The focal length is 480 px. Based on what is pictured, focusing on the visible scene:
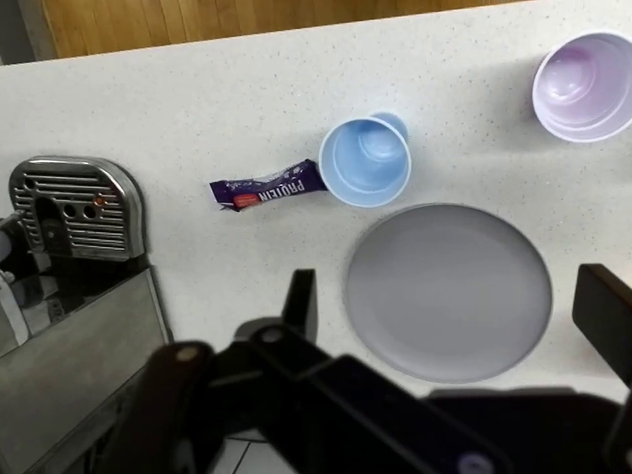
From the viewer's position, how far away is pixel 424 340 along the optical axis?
0.65 metres

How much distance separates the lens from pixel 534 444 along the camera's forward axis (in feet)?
0.27

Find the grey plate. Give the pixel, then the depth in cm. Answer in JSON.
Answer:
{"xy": [451, 292], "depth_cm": 61.2}

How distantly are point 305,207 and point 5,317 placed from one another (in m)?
0.34

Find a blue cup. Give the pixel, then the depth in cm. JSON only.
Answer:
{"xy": [365, 162], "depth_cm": 53.1}

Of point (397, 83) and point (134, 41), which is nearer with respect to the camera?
point (397, 83)

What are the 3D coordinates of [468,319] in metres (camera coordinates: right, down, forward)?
(0.199, 0.108, 0.618)

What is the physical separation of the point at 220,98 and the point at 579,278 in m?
0.53

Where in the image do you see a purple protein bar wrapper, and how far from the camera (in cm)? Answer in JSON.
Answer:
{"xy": [268, 186], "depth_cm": 60.4}

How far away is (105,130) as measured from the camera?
662mm

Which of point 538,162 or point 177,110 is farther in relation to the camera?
point 177,110

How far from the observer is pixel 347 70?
0.55 metres

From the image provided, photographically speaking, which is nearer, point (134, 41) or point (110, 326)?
point (110, 326)

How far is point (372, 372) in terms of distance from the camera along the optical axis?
95 millimetres

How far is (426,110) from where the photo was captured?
54.4cm

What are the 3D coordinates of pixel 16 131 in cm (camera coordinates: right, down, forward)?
(-41.1, -14.5, 70.1)

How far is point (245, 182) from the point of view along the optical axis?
616 millimetres

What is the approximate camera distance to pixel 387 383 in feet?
0.30

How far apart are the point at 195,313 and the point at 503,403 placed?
69.4cm

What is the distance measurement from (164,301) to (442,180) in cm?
45.2
